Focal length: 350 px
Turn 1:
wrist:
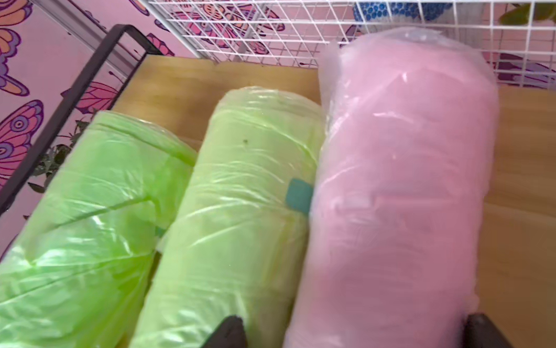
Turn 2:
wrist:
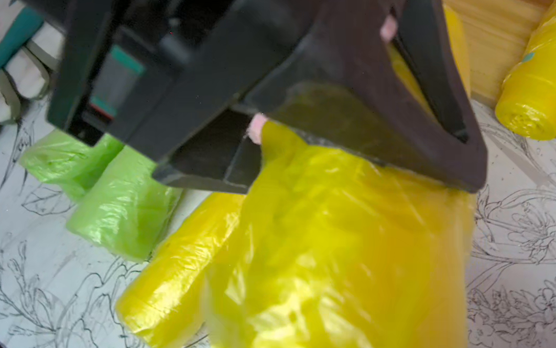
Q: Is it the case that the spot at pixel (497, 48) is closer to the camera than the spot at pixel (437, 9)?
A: nope
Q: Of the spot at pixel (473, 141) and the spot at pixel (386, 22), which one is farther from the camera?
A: The spot at pixel (473, 141) is the farther one.
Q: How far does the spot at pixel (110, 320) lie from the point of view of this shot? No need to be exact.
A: 310 mm, roughly.
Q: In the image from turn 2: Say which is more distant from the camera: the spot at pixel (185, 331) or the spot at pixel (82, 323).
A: It's the spot at pixel (82, 323).
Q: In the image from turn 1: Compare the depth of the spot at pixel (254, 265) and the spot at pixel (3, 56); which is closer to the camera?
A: Going with the spot at pixel (254, 265).
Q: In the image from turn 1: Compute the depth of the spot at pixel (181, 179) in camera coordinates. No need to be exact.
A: The spot at pixel (181, 179) sits about 165 mm away.
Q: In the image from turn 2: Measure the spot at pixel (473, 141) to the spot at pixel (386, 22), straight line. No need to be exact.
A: Around 50 mm.
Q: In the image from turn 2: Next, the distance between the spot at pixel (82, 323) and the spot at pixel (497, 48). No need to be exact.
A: It's about 424 mm.
